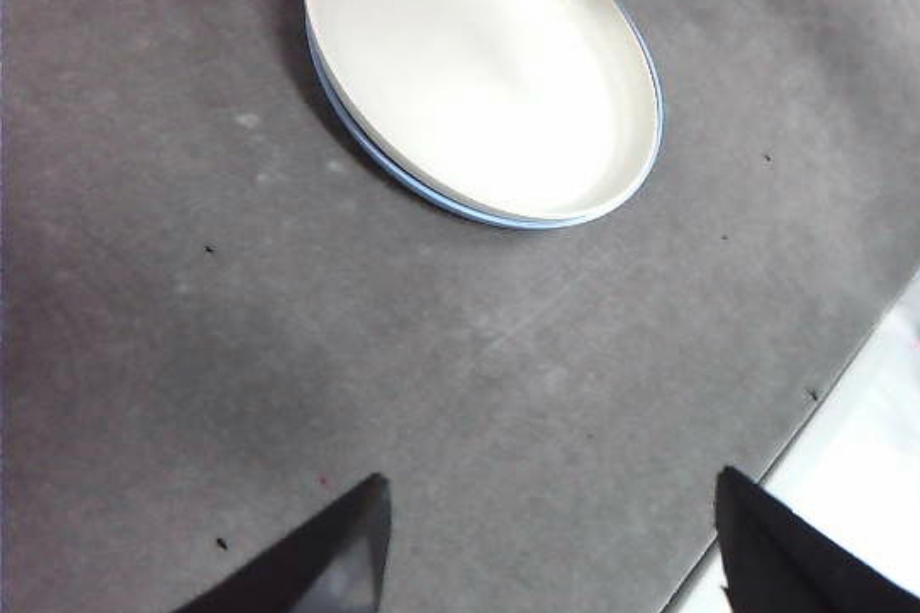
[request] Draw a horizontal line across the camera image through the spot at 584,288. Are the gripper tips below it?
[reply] Yes.
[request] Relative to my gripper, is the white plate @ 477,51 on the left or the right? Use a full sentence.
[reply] Measured against the claw, the white plate @ 477,51 lies left.
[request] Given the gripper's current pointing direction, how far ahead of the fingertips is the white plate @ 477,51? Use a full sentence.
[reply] To be level with the white plate @ 477,51, the gripper must still advance 35.2 centimeters.
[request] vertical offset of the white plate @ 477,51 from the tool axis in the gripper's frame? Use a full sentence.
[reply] The TCP, moving up or down in the gripper's frame to center on the white plate @ 477,51, needs to go 5.4 centimeters up.
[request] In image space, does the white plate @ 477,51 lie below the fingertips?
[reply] No.
